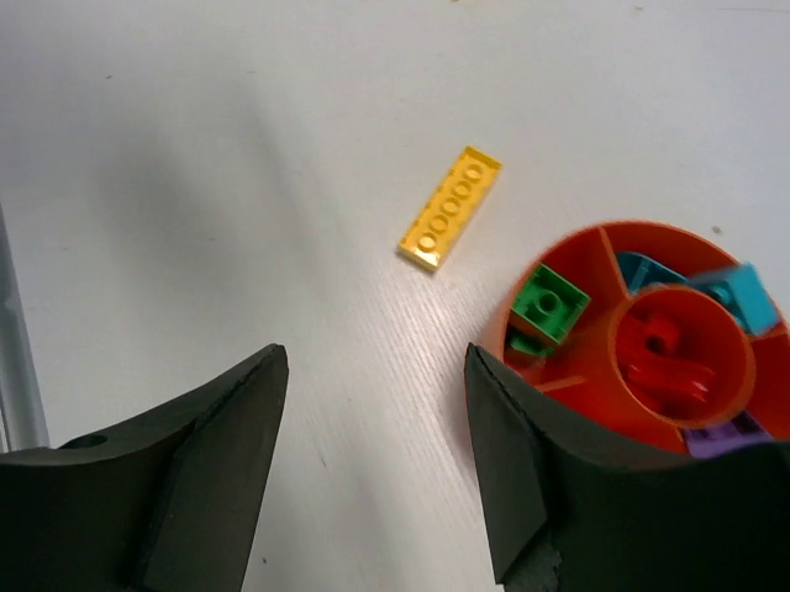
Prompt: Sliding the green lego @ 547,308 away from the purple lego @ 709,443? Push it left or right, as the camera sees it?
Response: Left

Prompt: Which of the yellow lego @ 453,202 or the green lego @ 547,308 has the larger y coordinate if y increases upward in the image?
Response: The yellow lego

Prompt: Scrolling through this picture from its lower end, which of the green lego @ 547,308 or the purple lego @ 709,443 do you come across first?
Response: The purple lego

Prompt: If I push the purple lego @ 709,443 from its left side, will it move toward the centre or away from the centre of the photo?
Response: Away from the centre

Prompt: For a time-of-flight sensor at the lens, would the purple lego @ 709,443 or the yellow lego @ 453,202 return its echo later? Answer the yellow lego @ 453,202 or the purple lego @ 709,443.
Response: The yellow lego

